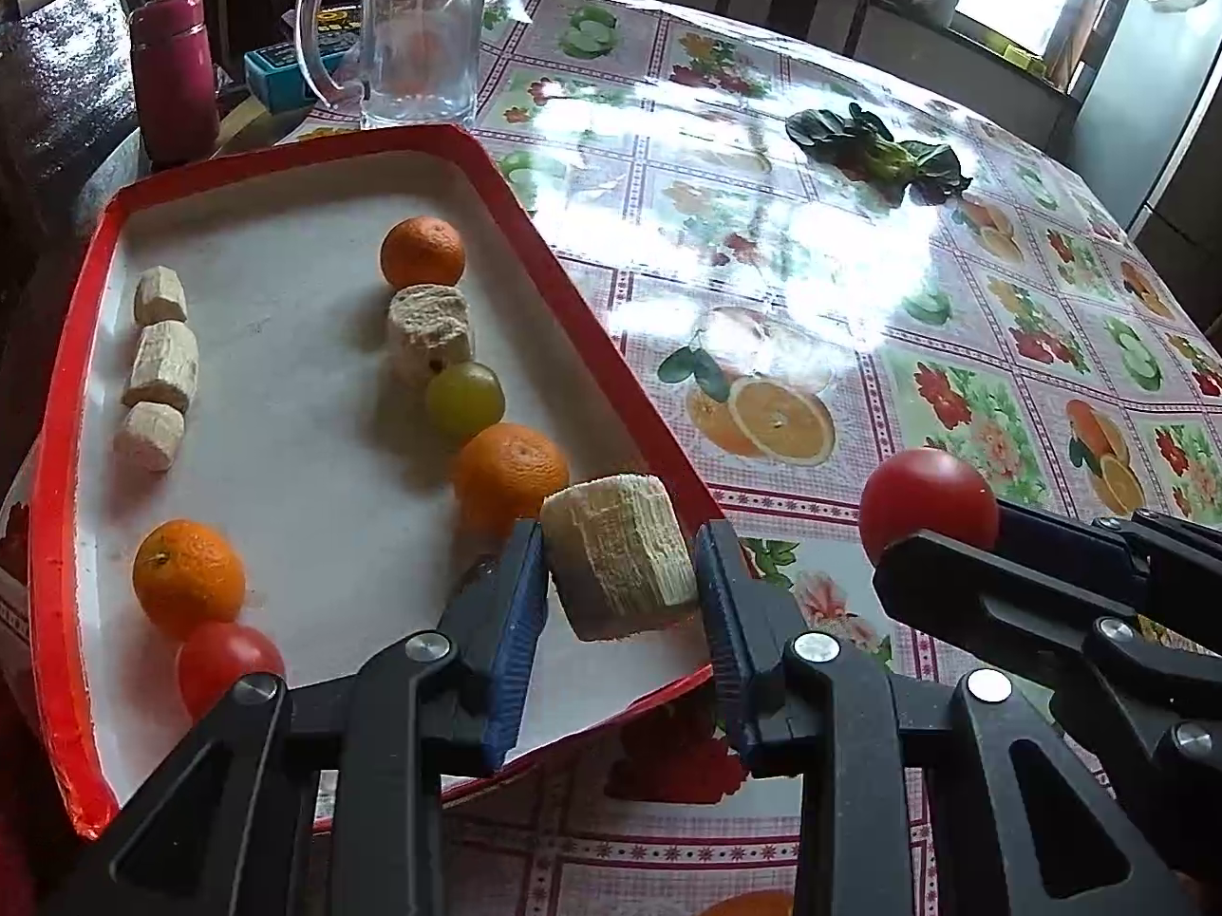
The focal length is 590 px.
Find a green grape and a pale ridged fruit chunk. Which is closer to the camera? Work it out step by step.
Green grape: pixel (463, 396), depth: about 18.6 cm
Pale ridged fruit chunk: pixel (617, 570), depth: about 10.6 cm
Compare the depths: 10.6 < 18.6
Closer to the camera: pale ridged fruit chunk
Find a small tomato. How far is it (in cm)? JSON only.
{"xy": [227, 663], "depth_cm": 10.7}
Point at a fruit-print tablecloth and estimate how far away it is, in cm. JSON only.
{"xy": [980, 352], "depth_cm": 30.7}
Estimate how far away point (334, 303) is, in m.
0.229
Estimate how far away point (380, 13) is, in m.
0.272
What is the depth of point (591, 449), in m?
0.206
